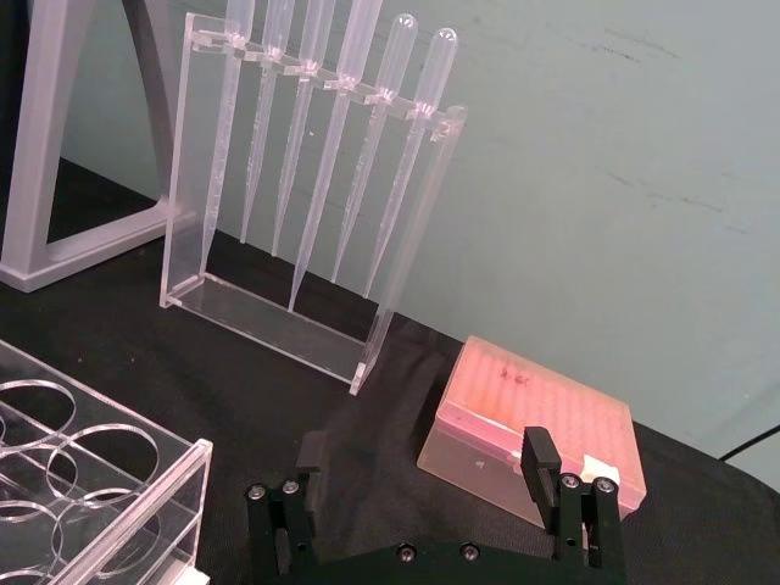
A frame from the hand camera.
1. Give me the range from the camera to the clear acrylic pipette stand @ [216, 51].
10.4 in
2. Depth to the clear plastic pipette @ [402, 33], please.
9.5 in
